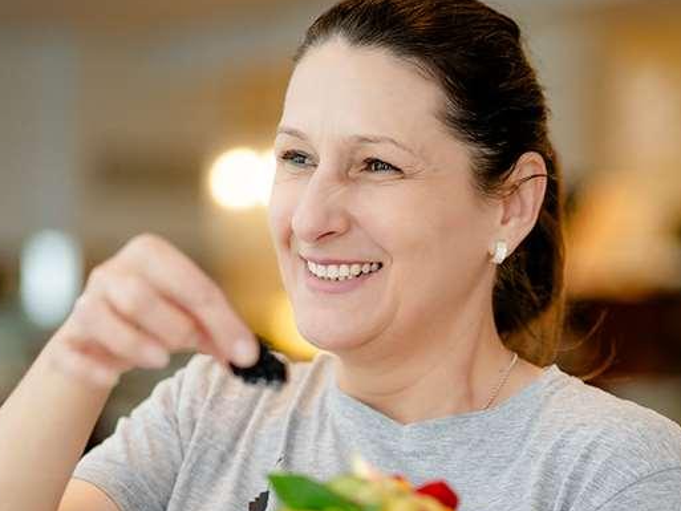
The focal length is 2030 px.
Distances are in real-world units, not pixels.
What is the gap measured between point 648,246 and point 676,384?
3.04 ft

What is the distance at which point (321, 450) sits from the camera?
150 cm

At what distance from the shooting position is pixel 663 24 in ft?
32.2

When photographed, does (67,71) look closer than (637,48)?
No

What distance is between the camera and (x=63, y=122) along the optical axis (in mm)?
13765

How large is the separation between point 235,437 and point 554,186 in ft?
1.14

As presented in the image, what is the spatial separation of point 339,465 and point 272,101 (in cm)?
1269

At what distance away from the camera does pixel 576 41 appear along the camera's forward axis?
30.7ft

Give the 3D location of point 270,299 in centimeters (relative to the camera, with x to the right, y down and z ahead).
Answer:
(-47, 30, 1371)

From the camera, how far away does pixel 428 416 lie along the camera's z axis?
4.89ft

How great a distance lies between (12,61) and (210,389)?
12.6 metres

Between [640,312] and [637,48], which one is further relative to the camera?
[637,48]

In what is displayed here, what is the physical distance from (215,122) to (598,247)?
617 cm

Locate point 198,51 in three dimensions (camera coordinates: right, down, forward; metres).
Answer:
(-0.93, -1.34, 13.40)

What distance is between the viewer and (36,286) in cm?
1385

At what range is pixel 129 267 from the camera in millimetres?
1225

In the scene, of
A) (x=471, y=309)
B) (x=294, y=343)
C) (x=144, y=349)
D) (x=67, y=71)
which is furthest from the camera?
(x=67, y=71)

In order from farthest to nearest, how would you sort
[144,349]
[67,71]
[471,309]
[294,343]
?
1. [67,71]
2. [294,343]
3. [471,309]
4. [144,349]

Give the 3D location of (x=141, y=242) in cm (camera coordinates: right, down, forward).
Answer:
(-12, -1, 123)

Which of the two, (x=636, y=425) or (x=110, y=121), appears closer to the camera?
(x=636, y=425)

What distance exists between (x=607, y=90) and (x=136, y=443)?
8270 millimetres

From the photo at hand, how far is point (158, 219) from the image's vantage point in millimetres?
13980

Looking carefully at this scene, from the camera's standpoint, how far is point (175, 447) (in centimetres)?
153
